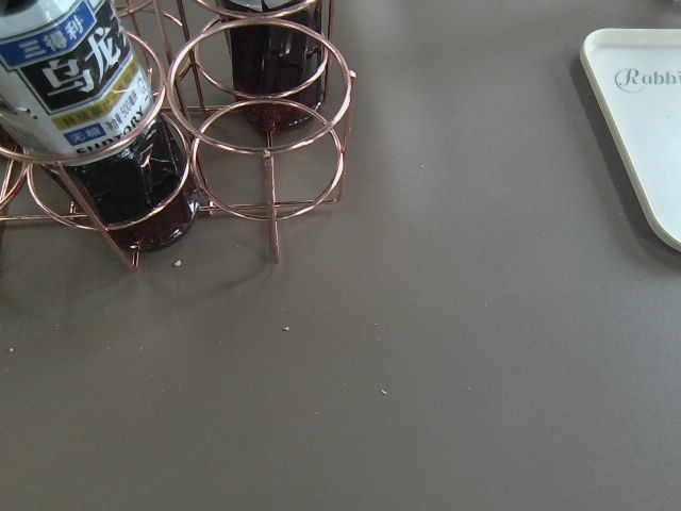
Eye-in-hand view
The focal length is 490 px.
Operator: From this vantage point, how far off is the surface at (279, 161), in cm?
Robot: 35.5 centimeters.
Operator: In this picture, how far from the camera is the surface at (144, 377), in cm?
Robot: 28.2 centimeters.
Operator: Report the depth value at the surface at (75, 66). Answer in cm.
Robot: 17.7 centimeters.
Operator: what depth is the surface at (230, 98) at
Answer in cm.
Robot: 37.7 centimeters.
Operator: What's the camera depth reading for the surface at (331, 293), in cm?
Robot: 31.5 centimeters.
